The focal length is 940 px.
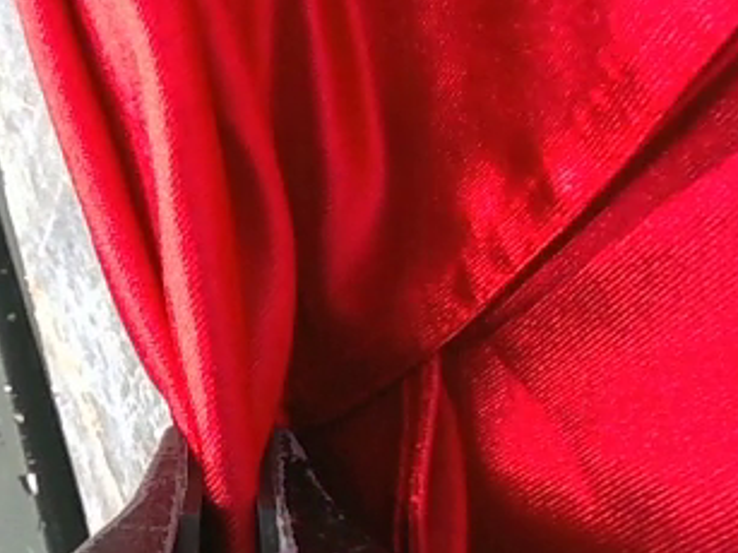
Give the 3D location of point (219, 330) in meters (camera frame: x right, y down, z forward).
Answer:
(-0.019, 0.007, 0.115)

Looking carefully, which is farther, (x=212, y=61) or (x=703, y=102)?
(x=212, y=61)

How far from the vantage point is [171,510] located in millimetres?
105

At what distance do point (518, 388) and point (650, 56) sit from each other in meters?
0.041

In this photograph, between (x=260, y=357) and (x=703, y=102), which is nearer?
(x=703, y=102)

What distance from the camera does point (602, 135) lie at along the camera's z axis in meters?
0.105

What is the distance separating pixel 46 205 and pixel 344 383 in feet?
0.367

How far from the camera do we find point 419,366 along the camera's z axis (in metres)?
0.125

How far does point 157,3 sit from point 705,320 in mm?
77

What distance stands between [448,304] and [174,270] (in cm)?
3.5

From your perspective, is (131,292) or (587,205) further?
(131,292)

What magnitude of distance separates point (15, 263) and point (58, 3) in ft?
0.415

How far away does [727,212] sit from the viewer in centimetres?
10.0

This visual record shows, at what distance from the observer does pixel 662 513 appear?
4.14 inches

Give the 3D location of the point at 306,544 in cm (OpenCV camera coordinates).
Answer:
(-0.7, 2.8, 9.6)

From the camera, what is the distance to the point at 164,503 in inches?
4.21

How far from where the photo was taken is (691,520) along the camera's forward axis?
0.338ft

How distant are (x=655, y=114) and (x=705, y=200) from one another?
10mm

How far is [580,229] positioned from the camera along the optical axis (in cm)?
11.1

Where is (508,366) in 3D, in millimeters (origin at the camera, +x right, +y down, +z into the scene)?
(17, 11, 119)

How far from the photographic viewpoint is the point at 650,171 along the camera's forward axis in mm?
105
